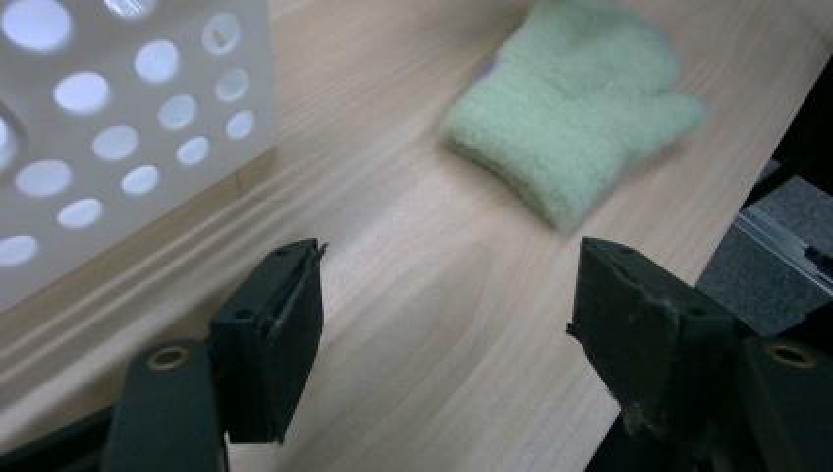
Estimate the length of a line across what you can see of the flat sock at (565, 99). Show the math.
Real size ≈ 6.9 cm
Endpoints: (501, 47), (641, 161)
Apparent size = sqrt((641 - 501)^2 + (161 - 47)^2) = 181 px
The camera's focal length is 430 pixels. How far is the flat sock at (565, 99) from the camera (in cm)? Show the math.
Depth = focal length * real size / apparent size = 430 * 6.9 / 181 = 16.4 cm
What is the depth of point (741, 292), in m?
0.994
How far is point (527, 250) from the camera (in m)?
0.147
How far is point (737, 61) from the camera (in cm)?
22.5
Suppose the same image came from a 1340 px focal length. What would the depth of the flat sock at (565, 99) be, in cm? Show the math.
Depth = focal length * real size / apparent size = 1340 * 6.9 / 181 = 51.1 cm
